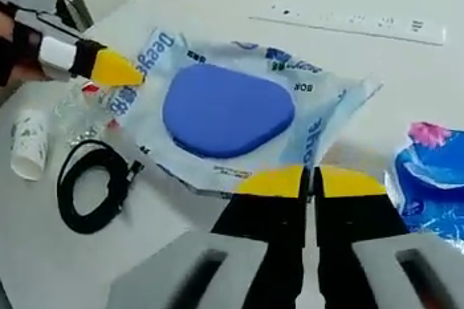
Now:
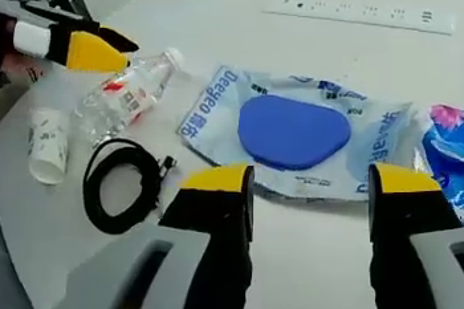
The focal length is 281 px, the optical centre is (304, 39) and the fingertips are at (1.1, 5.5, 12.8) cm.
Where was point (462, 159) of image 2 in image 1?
[439, 186]
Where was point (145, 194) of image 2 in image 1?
[111, 196]
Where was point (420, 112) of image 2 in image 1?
[396, 127]
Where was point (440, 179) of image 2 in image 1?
[413, 205]
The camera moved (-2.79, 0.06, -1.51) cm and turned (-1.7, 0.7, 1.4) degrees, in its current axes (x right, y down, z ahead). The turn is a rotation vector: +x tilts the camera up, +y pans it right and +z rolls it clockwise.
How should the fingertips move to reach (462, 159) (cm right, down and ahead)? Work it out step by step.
Same point in image 1: (439, 186)
Lens distortion: too large to triangulate
Depth ~ 17.0 cm
Right of the camera ~ 11.6 cm
Down from the camera ~ 8.9 cm
Offset = (right, down, depth) - fingertips = (11.6, 8.9, 17.0) - (1.1, 5.5, 12.8) = (10.5, 3.4, 4.2) cm
Between the fingers? no
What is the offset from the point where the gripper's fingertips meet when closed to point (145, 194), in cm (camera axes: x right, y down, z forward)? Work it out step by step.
Same point in image 1: (111, 196)
Lens distortion: too large to triangulate
Depth ~ 19.9 cm
Right of the camera ~ -14.7 cm
Down from the camera ~ 14.3 cm
Offset = (right, down, depth) - fingertips = (-14.7, 14.3, 19.9) - (1.1, 5.5, 12.8) = (-15.8, 8.8, 7.1) cm
Between the fingers? no
